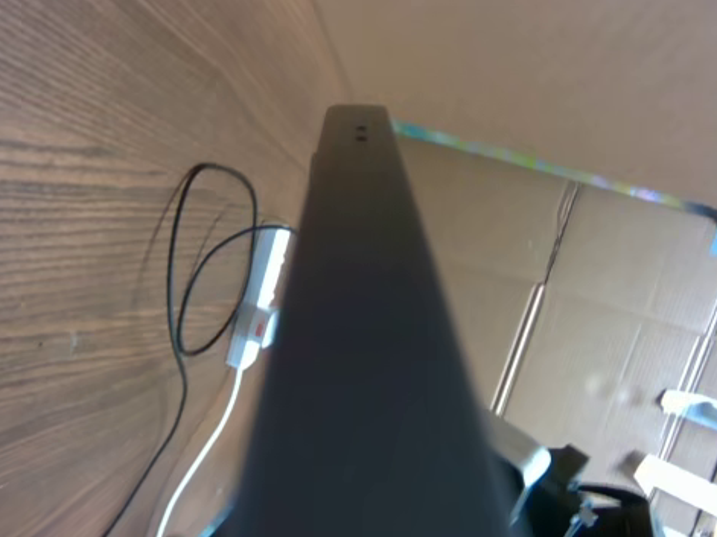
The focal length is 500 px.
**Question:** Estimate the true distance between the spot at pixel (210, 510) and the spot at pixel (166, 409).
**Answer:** 39.4 centimetres

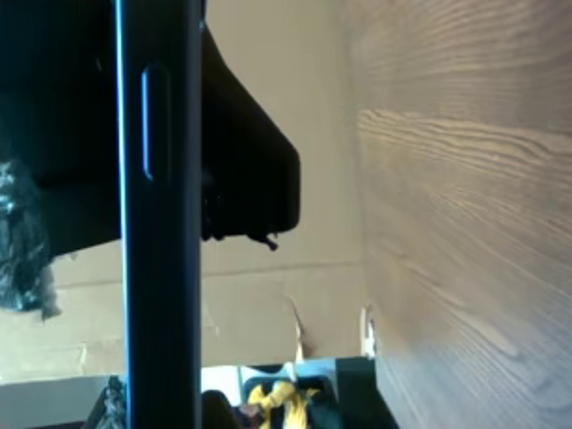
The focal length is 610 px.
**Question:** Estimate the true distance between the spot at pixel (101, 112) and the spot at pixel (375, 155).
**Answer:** 67.1 centimetres

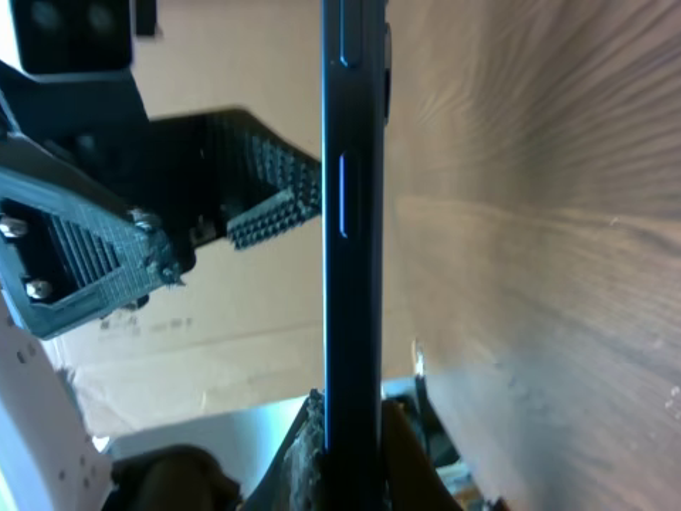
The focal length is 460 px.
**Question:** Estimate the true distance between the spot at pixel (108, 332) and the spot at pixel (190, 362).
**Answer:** 16.3 centimetres

